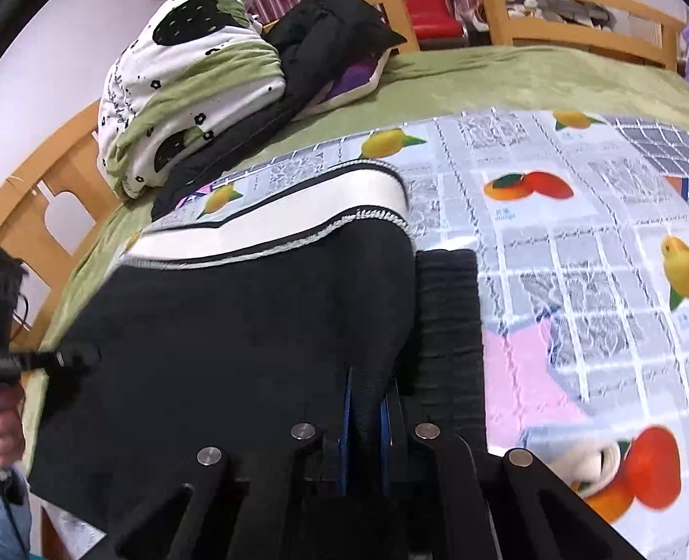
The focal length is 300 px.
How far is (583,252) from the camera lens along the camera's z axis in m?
0.170

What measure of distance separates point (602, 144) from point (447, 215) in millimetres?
220

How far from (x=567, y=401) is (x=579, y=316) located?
5.7cm

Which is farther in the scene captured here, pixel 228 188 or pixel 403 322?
pixel 228 188

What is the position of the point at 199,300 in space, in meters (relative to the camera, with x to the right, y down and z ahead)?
(-0.101, 0.013, 0.194)

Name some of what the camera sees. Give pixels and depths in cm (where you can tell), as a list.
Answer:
- fruit-print cloth (579,266): 16.6 cm
- black pants (242,325)

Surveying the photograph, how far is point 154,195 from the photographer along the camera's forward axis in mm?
667

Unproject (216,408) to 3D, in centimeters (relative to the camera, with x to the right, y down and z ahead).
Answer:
(-7.0, 6.8, 14.2)

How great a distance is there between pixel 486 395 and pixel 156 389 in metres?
0.212

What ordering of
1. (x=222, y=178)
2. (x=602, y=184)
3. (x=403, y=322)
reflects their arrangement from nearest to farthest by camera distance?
1. (x=403, y=322)
2. (x=602, y=184)
3. (x=222, y=178)

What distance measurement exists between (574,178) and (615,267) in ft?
0.349

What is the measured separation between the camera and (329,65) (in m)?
0.469

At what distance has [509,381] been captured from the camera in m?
0.143

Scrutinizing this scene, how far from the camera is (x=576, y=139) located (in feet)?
0.764

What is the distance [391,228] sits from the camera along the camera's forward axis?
145mm

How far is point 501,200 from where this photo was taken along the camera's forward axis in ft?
0.741

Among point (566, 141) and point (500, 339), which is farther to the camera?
point (566, 141)

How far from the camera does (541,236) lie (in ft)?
0.629
